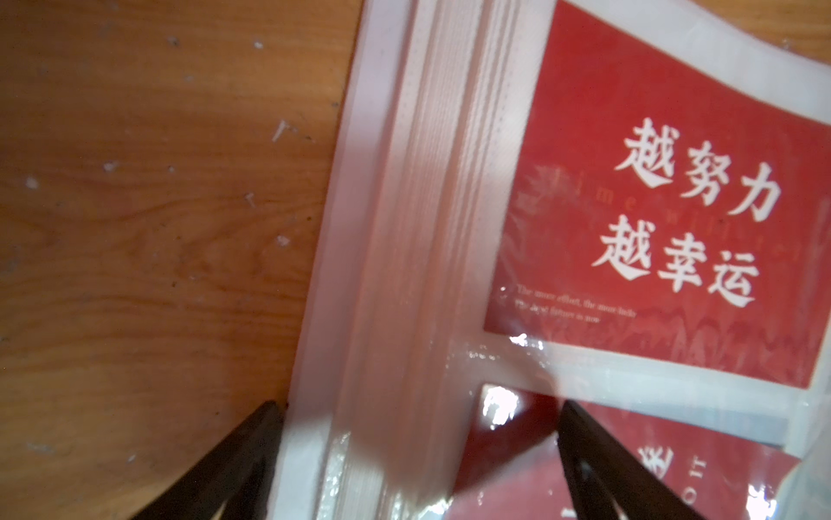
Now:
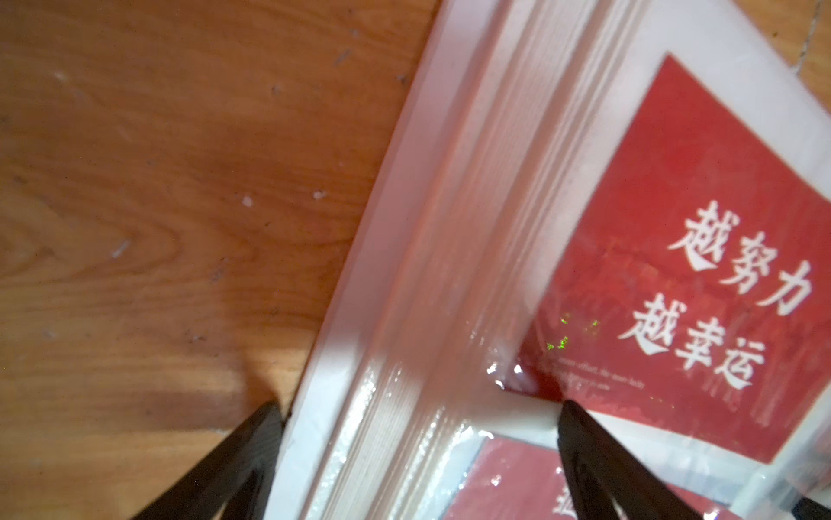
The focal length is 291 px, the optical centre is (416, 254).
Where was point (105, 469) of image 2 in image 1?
out of view
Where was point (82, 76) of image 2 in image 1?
out of view
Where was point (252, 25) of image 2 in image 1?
out of view
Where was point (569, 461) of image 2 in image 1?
on the gripper
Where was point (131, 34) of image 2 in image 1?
out of view
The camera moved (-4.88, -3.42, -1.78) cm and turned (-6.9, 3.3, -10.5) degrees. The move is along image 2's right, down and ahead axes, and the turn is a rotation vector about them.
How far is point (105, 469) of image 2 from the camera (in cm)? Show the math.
Match in image 1: out of view, so can't triangulate
Estimated depth ≈ 8.6 cm
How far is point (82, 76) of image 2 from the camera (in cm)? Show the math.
Match in image 1: out of view, so can't triangulate
Estimated depth ≈ 6.2 cm
